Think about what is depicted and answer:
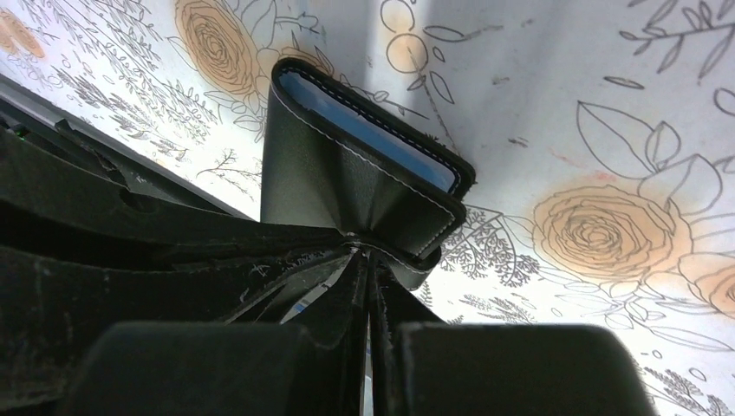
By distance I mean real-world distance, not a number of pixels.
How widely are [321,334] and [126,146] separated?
25.8 centimetres

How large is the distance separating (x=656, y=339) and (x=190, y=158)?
23.7 cm

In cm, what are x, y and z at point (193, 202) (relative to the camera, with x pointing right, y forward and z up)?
(-12.7, 26.6, 0.7)

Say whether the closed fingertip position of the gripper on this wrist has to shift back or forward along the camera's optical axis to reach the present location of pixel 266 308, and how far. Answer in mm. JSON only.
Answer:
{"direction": "back", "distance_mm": 34}

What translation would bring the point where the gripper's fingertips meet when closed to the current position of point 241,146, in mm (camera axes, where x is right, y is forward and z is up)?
(-62, 31, 50)

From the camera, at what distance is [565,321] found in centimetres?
14.6

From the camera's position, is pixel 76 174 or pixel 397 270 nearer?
pixel 76 174

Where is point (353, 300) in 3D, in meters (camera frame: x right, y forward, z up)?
(-0.004, 0.093, -0.022)

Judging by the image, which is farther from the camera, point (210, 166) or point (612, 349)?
point (210, 166)

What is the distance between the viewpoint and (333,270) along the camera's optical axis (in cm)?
14.2

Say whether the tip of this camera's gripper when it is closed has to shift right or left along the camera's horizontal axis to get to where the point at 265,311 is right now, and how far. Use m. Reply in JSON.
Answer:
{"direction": "left", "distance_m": 0.032}

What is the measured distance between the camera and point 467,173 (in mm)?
115

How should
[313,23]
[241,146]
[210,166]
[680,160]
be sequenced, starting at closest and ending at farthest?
[680,160] < [313,23] < [241,146] < [210,166]

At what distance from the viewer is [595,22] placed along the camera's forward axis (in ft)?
0.250

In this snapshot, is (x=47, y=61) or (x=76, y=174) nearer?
(x=76, y=174)

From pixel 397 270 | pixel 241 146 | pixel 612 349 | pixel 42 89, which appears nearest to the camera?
pixel 612 349

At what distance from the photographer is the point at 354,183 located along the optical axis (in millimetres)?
124

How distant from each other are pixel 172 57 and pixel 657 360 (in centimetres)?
22.5

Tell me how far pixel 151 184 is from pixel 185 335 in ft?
0.959

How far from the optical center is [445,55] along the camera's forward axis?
9.7 centimetres

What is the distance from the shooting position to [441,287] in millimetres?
175

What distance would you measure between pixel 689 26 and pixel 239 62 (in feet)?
0.431

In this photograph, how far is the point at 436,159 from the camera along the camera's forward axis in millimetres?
116

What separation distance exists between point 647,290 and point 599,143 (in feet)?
0.184

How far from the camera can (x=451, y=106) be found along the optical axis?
10.7cm

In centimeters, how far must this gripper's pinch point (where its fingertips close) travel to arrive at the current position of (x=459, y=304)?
5.7

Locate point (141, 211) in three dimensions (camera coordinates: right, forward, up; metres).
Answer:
(-0.052, 0.085, 0.000)
